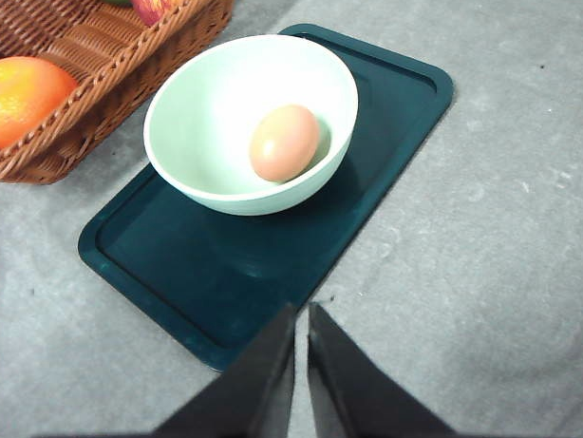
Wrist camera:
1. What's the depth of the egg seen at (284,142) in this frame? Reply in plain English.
I'd say 26.9 cm.
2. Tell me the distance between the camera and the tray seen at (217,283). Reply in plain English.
I'd estimate 27.6 cm.
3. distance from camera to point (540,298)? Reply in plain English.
Depth: 24.2 cm.
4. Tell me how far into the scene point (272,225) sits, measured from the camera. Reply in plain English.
Its depth is about 29.1 cm.
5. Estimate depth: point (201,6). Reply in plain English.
Roughly 32.8 cm from the viewpoint.
